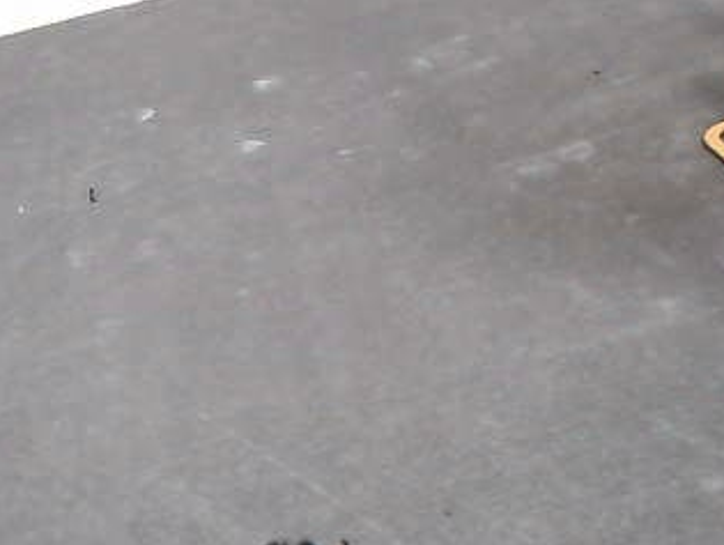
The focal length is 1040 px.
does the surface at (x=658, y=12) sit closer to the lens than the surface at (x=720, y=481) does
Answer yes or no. no
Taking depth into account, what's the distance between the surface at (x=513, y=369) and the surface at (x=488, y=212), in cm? 9.3 cm
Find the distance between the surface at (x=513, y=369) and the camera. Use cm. 31.8 cm
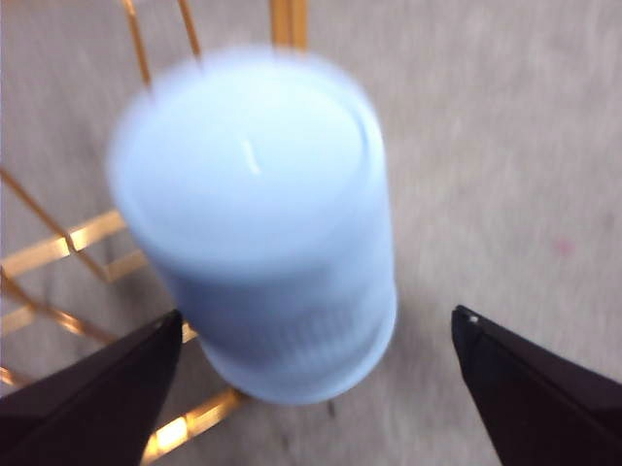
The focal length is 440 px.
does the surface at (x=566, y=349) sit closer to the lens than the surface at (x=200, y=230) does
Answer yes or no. no
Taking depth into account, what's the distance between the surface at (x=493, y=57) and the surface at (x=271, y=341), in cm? 31.1 cm
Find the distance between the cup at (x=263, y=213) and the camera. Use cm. 8.2 cm
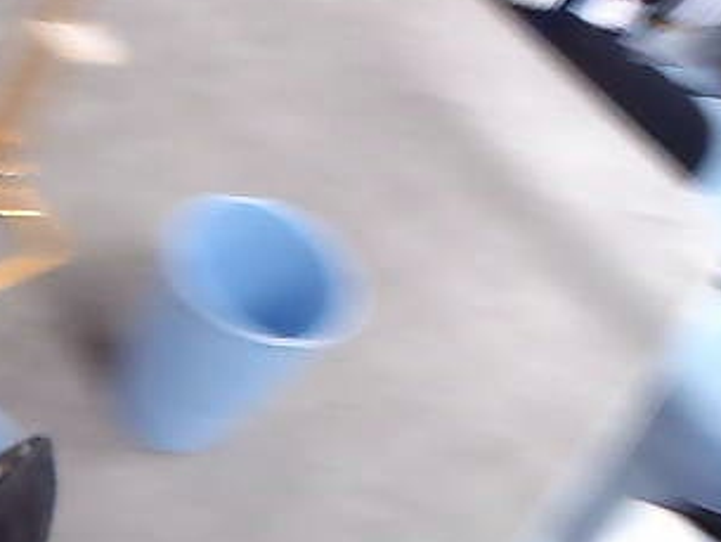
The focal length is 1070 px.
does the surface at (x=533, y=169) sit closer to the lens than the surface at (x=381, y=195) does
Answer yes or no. no
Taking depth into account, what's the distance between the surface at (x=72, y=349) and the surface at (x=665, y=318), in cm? 46.7 cm
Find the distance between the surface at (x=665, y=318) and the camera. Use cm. 80.6 cm
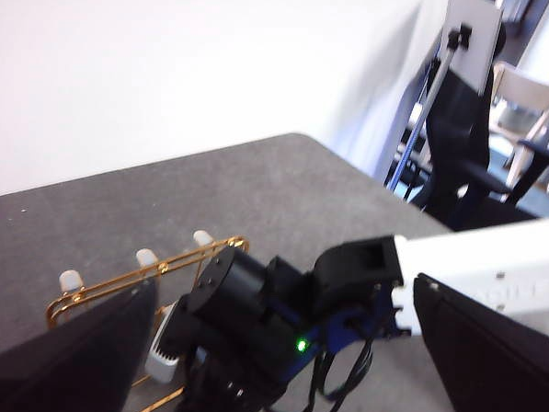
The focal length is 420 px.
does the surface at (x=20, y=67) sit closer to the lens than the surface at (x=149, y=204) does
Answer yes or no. yes
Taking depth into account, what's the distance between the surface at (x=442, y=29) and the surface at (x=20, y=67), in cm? 120.4 cm
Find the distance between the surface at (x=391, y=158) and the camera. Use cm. 175.1 cm
